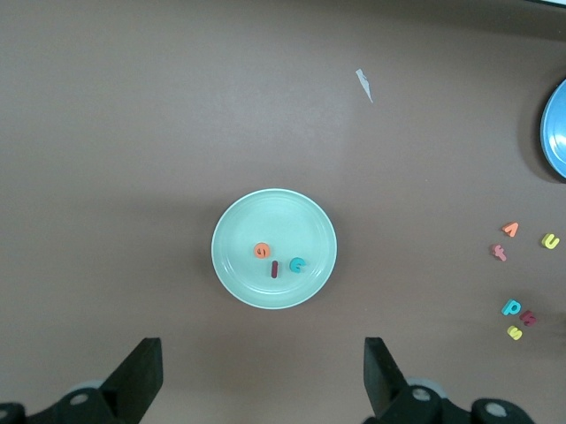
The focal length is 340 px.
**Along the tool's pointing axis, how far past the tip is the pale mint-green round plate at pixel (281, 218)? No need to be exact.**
approximately 39 centimetres

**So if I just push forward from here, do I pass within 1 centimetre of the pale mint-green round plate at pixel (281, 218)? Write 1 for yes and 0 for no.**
0

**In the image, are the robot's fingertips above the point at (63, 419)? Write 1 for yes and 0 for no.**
1

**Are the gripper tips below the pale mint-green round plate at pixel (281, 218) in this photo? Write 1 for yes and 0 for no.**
1

